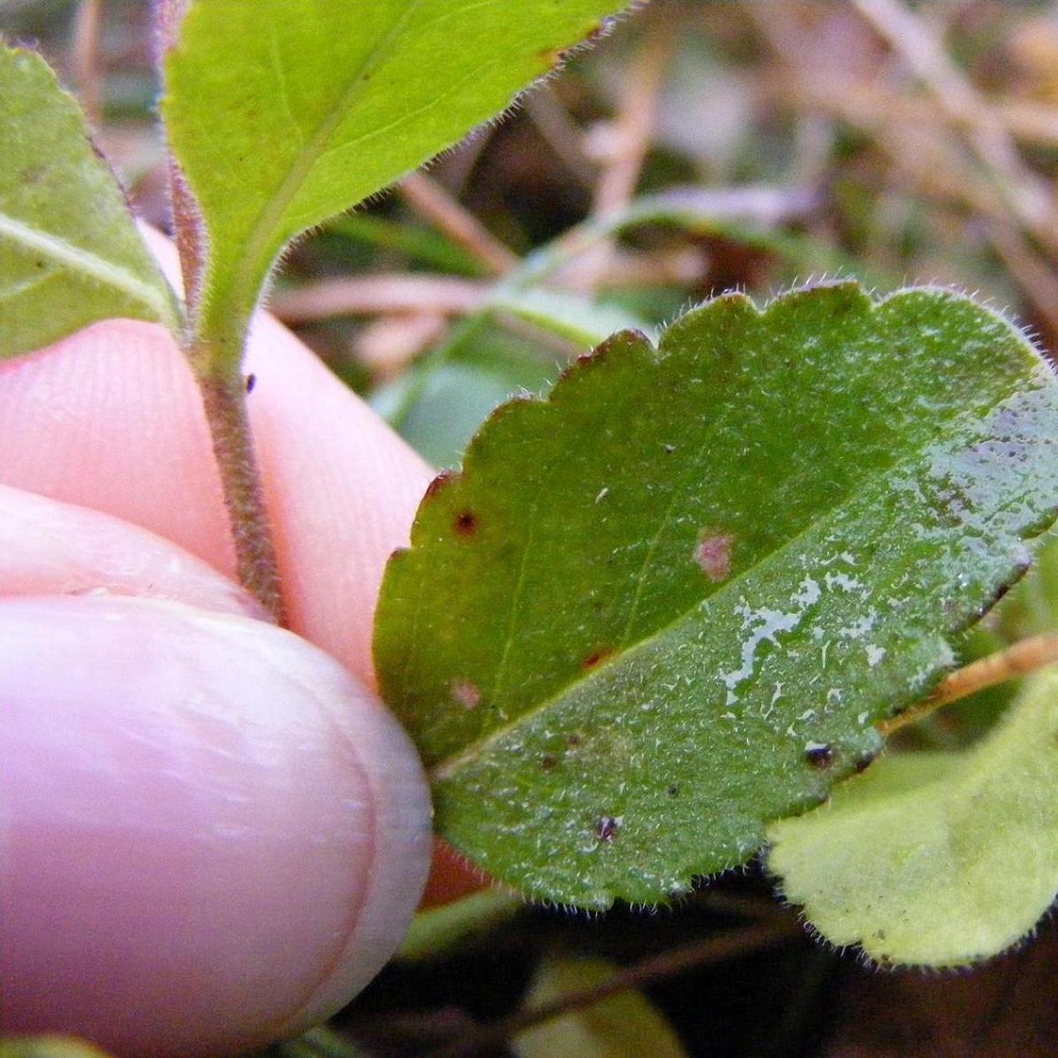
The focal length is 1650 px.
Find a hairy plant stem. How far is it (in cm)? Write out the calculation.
Position in the image: (224, 402)
Opposite edges: (177, 165), (279, 622)
Apparent size = √((279 − 177)² + (622 − 165)²) = 468 px
Physical size ≈ 1.7 cm
Depth = focal length × physical size / apparent size = 1650 × 1.7 / 468 = 6.0 cm
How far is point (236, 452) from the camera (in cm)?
6.2
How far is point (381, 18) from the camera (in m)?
0.054
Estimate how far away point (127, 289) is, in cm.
6.0
